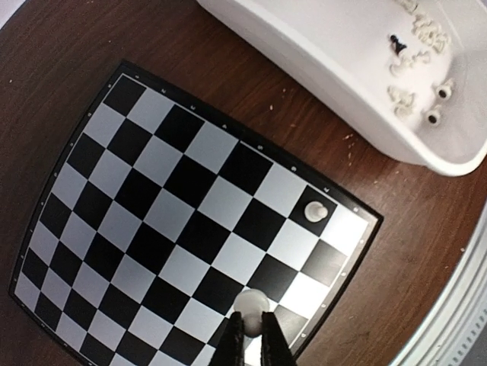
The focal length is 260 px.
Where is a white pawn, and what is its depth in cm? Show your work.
Location: (315, 211)
Endpoints: (307, 219), (322, 205)
Size in the image = sqrt((322 - 307)**2 + (219 - 205)**2) = 21 px
Real size ~ 1.6 cm
Distance = focal length * real size / size in the image = 260 * 1.6 / 21 = 19.8 cm
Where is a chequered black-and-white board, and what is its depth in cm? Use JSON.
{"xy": [170, 210], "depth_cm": 19.3}
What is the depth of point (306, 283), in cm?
19.6
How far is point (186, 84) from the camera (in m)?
0.217
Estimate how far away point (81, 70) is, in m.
0.212
